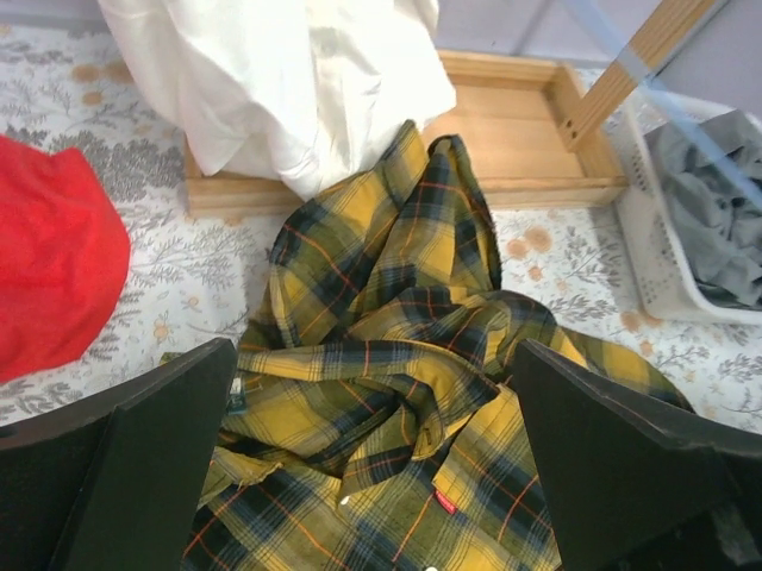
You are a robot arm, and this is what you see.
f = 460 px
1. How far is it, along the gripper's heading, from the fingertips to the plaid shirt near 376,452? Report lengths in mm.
55 mm.
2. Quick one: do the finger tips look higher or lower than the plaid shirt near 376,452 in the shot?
Higher.
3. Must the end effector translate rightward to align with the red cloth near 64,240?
No.
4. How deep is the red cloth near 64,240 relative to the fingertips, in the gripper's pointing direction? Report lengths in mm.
227 mm.
